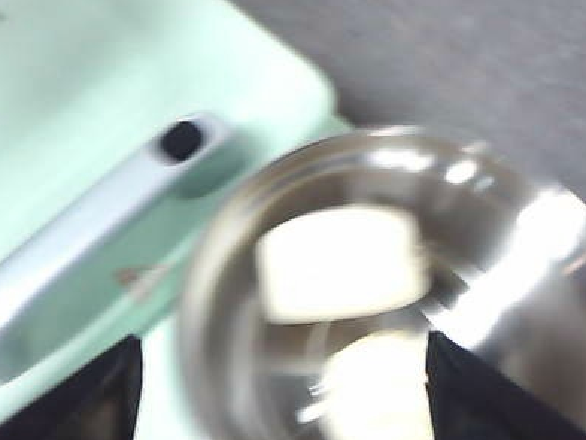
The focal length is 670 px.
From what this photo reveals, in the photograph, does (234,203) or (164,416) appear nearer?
(234,203)

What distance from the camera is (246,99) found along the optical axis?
1.050 ft

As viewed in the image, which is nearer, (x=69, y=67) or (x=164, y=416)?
(x=164, y=416)

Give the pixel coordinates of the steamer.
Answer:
(406, 333)

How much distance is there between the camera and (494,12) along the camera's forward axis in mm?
454

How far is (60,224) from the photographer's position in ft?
0.83

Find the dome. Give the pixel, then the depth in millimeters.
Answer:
(376, 406), 233 millimeters

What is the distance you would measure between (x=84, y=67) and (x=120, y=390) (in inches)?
10.03

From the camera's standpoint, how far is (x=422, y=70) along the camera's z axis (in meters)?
0.43

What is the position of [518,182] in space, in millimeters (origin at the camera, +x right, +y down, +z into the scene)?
(81, -14, 244)

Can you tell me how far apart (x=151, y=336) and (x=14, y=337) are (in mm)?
69

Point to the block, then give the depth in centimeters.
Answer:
[339, 261], 24.8 centimeters

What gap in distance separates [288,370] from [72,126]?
0.15m

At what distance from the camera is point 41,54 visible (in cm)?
33.1

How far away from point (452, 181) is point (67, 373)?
0.568 feet

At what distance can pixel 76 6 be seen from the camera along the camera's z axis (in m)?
0.34

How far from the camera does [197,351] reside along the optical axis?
0.23m

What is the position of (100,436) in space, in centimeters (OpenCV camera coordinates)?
(-2.8, 3.2, 10.0)

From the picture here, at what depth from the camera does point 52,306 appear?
0.883 feet
